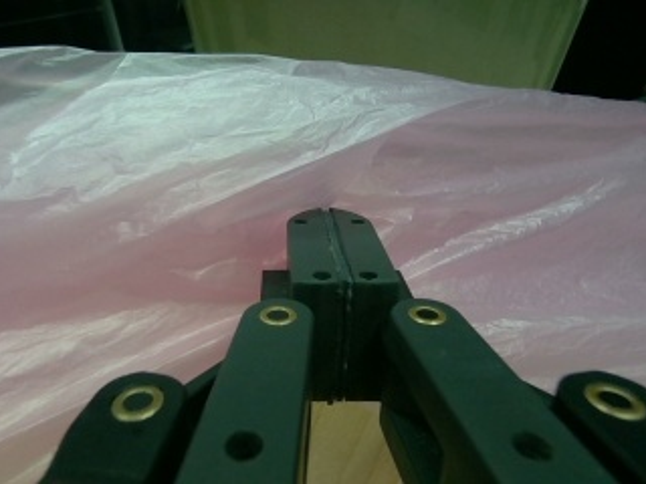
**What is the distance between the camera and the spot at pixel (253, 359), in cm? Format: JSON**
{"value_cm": 6.5}

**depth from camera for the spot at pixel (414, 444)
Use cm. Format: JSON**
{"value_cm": 7.4}

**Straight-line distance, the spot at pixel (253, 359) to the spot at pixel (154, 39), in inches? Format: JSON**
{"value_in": 88.3}

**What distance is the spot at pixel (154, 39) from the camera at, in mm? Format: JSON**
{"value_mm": 1949}

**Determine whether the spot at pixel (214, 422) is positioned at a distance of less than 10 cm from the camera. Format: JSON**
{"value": true}

